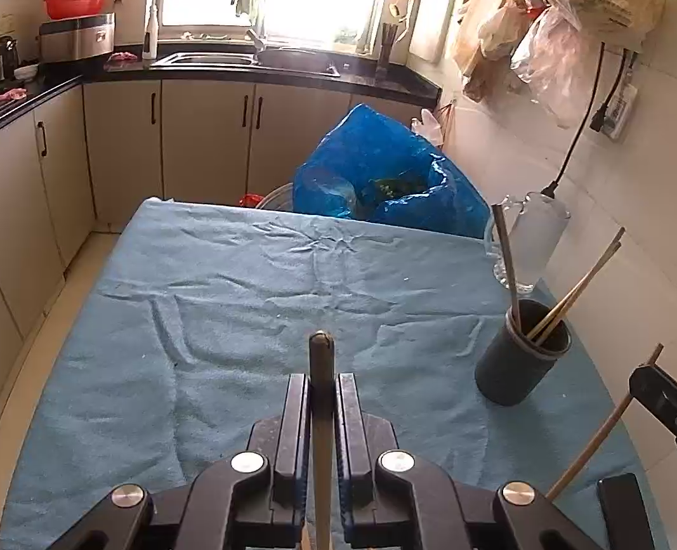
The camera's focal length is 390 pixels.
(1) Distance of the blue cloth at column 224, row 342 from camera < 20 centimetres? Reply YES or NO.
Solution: NO
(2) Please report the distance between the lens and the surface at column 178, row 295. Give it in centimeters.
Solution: about 44.4 centimetres
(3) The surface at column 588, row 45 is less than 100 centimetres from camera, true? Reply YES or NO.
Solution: YES
